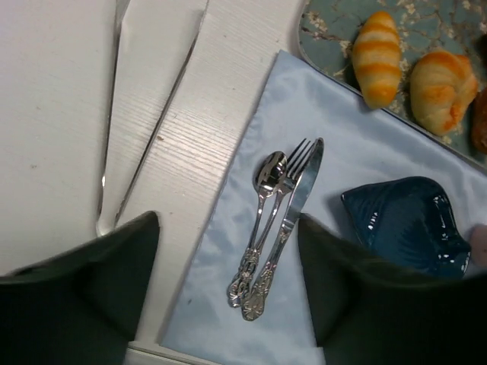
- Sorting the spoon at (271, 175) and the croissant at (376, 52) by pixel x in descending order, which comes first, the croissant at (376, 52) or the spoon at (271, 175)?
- the croissant
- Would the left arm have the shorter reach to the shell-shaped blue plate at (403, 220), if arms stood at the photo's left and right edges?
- no
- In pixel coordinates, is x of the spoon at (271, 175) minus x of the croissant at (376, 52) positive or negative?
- negative
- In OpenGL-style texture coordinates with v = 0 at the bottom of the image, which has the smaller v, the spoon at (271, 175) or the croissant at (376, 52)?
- the spoon
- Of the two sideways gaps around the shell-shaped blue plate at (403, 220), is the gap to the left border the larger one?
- yes
